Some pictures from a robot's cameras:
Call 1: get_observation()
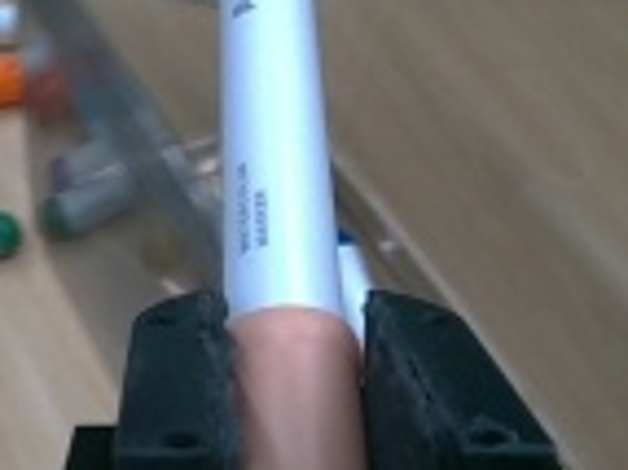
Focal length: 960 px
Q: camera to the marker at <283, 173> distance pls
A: It's roughly 129 mm from the lens.
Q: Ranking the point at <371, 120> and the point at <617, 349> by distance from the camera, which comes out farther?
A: The point at <371, 120> is farther.
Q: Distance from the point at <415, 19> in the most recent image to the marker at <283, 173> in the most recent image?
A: Around 223 mm, point to point.
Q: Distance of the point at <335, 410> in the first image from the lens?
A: Around 95 mm.
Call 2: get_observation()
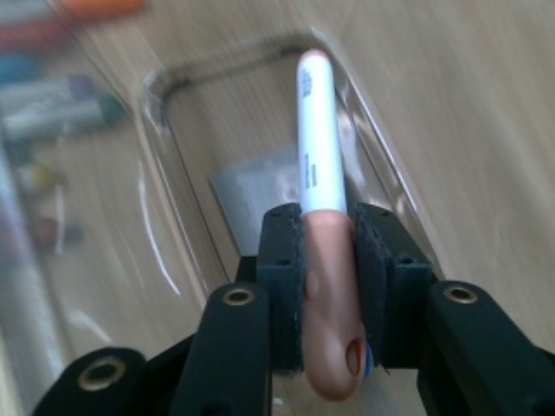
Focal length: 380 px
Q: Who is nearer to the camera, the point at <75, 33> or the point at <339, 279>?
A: That would be the point at <339, 279>.
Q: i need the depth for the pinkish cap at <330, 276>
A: 91 mm from the camera.
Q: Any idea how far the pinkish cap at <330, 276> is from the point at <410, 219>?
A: Roughly 134 mm in a straight line.
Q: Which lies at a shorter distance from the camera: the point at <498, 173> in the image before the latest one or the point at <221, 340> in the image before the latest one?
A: The nearer one is the point at <221, 340> in the image before the latest one.
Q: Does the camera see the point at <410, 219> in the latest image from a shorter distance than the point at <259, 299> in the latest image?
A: No
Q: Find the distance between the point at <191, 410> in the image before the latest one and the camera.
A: Its depth is about 78 mm.
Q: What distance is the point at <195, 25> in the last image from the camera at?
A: Somewhere near 230 mm.
